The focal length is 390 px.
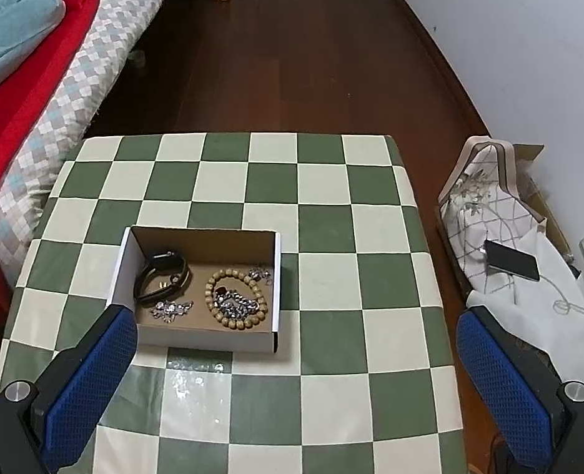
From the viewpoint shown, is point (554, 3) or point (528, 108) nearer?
point (554, 3)

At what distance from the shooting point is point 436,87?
1524 mm

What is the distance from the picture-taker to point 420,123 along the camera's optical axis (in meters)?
1.370

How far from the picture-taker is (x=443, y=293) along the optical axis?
955mm

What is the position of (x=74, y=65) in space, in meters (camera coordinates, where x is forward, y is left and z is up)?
(0.717, 0.505, 0.380)

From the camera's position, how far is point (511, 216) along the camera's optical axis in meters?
0.875

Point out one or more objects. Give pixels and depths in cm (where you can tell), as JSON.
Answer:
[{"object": "wooden bead bracelet", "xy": [214, 301]}, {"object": "phone", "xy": [510, 259], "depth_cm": 78.5}, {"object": "shallow cardboard box", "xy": [276, 273], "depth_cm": 40.4}, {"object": "black smartwatch", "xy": [162, 271], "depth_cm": 47.6}, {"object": "green-and-cream checkered table", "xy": [330, 398], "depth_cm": 39.9}]

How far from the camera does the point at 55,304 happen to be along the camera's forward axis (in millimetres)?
437

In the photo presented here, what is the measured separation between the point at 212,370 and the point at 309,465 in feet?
0.497

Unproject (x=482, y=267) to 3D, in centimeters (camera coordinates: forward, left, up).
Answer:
(80.5, -43.4, -7.8)

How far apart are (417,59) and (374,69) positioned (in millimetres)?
274

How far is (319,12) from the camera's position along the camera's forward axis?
1.880 m

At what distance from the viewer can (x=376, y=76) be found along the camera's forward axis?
5.023ft

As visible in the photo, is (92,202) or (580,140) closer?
(92,202)

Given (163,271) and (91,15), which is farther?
(91,15)

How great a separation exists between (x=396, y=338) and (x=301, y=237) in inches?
7.23

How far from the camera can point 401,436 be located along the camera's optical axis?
1.226 feet

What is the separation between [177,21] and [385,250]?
1.875 m
